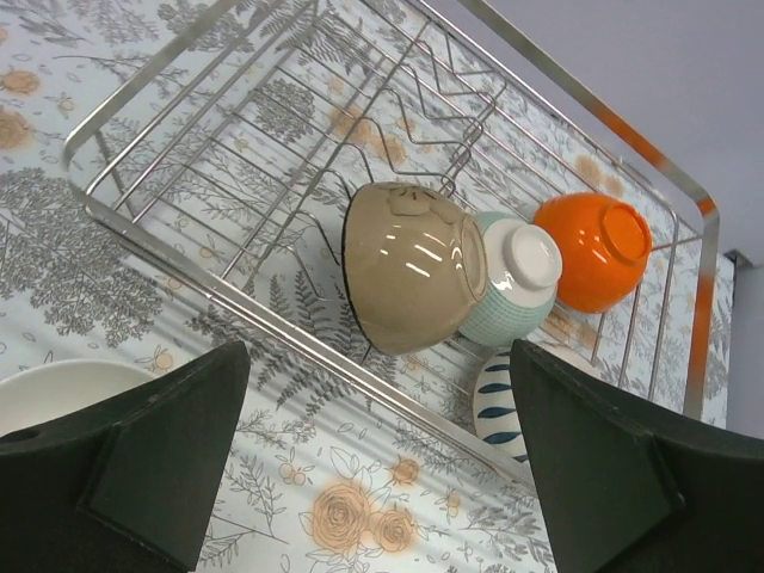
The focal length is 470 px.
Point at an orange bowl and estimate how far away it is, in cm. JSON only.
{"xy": [603, 239], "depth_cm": 38.5}
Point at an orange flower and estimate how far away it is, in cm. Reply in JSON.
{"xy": [340, 507], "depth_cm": 31.2}
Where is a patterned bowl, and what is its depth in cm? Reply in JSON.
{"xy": [523, 257], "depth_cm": 33.3}
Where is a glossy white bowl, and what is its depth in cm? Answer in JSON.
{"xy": [45, 393], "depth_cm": 22.4}
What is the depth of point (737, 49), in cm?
44.0
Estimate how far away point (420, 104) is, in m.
0.457
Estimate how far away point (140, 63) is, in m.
0.348
